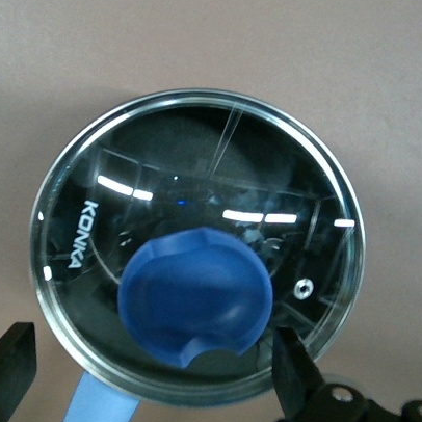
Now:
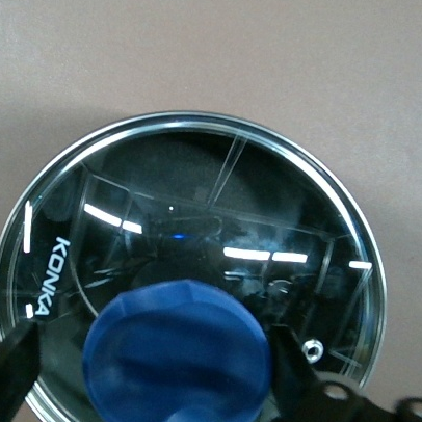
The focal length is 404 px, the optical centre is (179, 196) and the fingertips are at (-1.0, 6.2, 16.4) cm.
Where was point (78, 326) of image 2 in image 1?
[95, 284]
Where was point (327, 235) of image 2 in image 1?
[315, 197]
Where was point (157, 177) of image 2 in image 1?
[163, 149]
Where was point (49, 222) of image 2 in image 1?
[77, 189]
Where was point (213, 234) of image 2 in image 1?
[213, 199]
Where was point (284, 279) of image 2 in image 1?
[276, 237]
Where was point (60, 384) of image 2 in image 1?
[83, 334]
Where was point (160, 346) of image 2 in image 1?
[183, 282]
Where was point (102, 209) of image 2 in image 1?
[115, 180]
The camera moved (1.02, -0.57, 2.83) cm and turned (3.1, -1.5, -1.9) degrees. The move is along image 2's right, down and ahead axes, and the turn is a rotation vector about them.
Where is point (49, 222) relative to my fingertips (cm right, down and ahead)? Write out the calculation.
Same point in image 1: (77, 189)
Lens distortion: small
With the camera's turn undone = (77, 189) rotated by (-3.1, 1.5, 1.9) degrees = (88, 208)
Parallax in x = 88 - 49 = 39 px
Pixels from centre = 88 - 179 = -91 px
Depth = (focal length * move right - pixels from centre * move ahead) / parallax = (404 * 1.02 - (-91) * 2.83) / 39 = (412.08 - (-257.53)) / 39 = 669.61 / 39 = 17.2 cm
Right of the camera = (x - centre x) * depth / focal length = (49 - 179) * 17.2 / 404 = -5.5 cm
Down from the camera = (y - centre y) * depth / focal length = (222 - 196) * 17.2 / 404 = 1.1 cm
Offset = (right, down, depth) - fingertips = (-5.5, 1.1, 17.2) - (-1.0, 6.2, 16.4) = (-4.5, -5.1, 0.8) cm
Would closing now pinch that exact spot? no
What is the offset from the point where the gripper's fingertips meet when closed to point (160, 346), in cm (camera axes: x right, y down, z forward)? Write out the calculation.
Same point in image 1: (183, 282)
Lens distortion: small
With the camera's turn undone = (183, 282) rotated by (-3.1, 1.5, 1.9) degrees = (190, 305)
Parallax in y = 305 - 346 = -41 px
Pixels from centre = 305 - 196 = 109 px
Depth = (focal length * move down - pixels from centre * move ahead) / parallax = (404 * (-0.57) - 109 * 2.83) / (-41) = (-230.28 - 308.47) / (-41) = -538.75 / (-41) = 13.1 cm
Right of the camera = (x - centre x) * depth / focal length = (160 - 179) * 13.1 / 404 = -0.6 cm
Down from the camera = (y - centre y) * depth / focal length = (346 - 196) * 13.1 / 404 = 4.9 cm
Offset = (right, down, depth) - fingertips = (-0.6, 4.9, 13.1) - (-1.0, 6.2, 16.4) = (0.4, -1.3, -3.3) cm
Would closing now pinch that exact spot? maybe
